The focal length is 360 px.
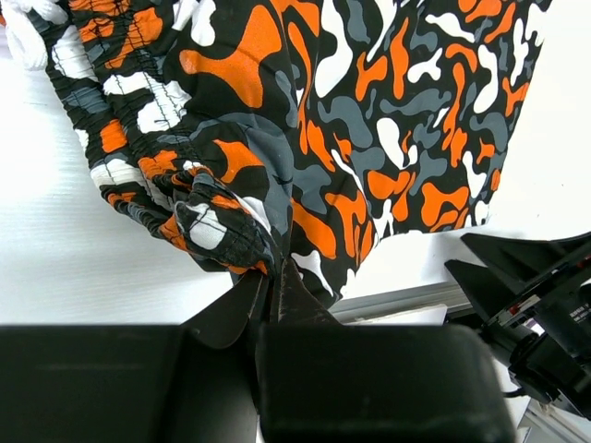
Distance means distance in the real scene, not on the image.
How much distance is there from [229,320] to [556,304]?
1.274ft

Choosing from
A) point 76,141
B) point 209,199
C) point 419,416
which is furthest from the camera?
point 76,141

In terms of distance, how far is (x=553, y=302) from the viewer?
1.141ft

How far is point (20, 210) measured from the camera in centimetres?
22.8

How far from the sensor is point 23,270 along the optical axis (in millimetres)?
241

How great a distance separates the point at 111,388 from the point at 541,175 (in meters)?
0.577

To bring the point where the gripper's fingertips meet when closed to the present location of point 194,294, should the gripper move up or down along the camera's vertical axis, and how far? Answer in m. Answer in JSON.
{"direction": "down", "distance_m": 0.042}

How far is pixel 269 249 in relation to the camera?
0.421 ft

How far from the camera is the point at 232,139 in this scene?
156 mm

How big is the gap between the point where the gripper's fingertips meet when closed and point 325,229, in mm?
97

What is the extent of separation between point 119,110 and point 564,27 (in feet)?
1.579

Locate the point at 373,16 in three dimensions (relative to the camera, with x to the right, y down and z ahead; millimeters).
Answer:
(64, -157, 270)

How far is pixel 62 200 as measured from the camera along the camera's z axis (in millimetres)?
237

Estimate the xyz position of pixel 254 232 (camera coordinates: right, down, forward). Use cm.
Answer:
(-1.2, 0.2, 12.6)

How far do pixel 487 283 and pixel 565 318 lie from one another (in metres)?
0.087

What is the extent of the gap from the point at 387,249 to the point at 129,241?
10.13 inches

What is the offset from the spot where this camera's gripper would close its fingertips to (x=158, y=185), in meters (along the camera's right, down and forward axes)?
(-0.051, -0.034, 0.007)

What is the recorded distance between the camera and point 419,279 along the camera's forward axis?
43.7 cm

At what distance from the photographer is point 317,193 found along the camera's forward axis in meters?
0.255

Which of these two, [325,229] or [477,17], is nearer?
[325,229]

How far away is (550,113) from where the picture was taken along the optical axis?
0.442 m

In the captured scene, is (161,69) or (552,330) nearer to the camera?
(161,69)

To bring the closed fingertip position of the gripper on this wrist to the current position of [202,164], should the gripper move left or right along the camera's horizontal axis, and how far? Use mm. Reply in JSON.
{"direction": "left", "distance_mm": 30}

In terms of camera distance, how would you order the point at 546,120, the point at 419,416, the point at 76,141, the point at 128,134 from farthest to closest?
the point at 546,120
the point at 76,141
the point at 128,134
the point at 419,416

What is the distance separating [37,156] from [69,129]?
26mm

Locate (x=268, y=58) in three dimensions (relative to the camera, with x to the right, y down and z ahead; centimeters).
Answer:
(-0.9, -7.4, 16.0)

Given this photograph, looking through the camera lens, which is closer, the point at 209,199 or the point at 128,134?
the point at 209,199
